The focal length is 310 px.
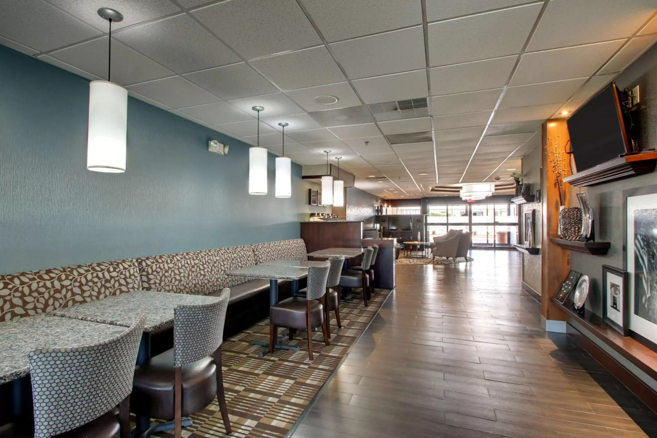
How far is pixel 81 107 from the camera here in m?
2.81

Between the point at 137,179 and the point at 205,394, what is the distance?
2533 millimetres

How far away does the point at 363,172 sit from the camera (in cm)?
813

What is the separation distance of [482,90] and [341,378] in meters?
3.06

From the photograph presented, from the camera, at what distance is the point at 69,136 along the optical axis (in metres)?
2.71

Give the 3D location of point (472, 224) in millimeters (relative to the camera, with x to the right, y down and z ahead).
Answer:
(7305, 261, 15492)

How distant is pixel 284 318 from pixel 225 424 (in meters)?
1.26

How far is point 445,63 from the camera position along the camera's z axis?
8.30ft

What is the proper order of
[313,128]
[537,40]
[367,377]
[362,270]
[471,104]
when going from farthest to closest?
[362,270]
[313,128]
[471,104]
[367,377]
[537,40]

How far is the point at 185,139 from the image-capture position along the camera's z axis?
13.1ft

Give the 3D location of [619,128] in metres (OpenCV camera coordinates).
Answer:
(2.33, -0.72, 2.45)

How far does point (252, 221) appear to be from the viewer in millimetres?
5344

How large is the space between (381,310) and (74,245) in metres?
3.91

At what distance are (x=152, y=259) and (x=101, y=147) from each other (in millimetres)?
1649

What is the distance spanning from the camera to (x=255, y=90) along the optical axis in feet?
10.1

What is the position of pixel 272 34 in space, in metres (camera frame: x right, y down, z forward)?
(-0.39, -1.29, 2.14)

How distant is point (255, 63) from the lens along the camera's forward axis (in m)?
2.54

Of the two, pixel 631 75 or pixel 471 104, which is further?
pixel 471 104

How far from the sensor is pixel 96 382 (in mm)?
1227

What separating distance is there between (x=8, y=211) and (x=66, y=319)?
1196mm

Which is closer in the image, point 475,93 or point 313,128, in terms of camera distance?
point 475,93

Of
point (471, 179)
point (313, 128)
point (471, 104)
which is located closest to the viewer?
point (471, 104)

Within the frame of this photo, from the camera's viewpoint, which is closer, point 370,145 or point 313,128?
point 313,128
